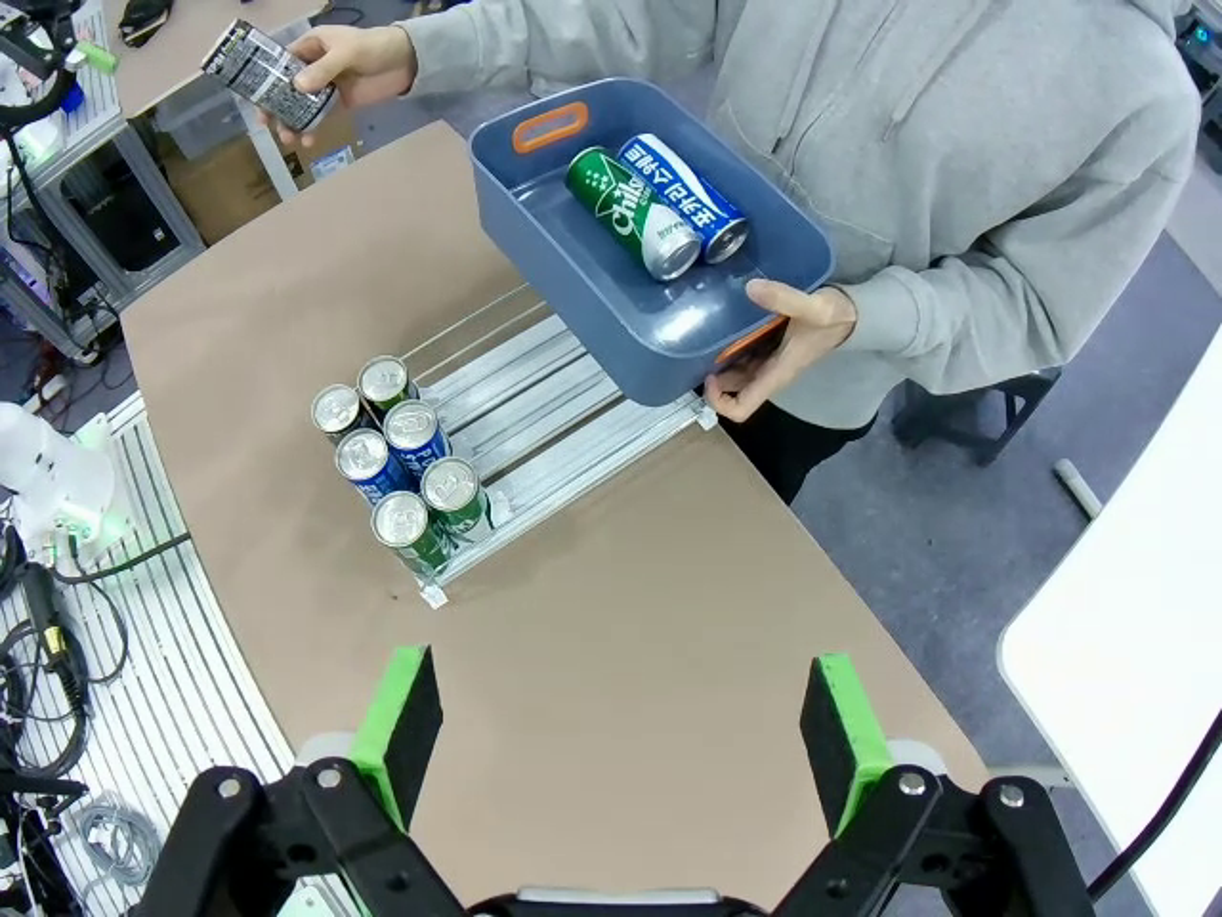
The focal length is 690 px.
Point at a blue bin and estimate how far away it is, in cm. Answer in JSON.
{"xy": [642, 344], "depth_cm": 46.0}
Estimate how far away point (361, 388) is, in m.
0.657
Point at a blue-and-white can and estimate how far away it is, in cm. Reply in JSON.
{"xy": [690, 195], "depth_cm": 54.2}
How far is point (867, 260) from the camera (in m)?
0.582
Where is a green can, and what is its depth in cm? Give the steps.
Pixel: (613, 191)
Edge pixels: (612, 232), (653, 191)
Apparent span = sqrt((653 - 612)^2 + (232 - 191)^2) = 58 px
Physical span: about 4.9 cm
Depth = focal length * physical span / apparent span = 690 * 4.9 / 58 = 58.3 cm
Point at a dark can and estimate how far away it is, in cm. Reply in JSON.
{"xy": [256, 75], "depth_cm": 44.0}
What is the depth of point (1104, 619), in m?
0.705
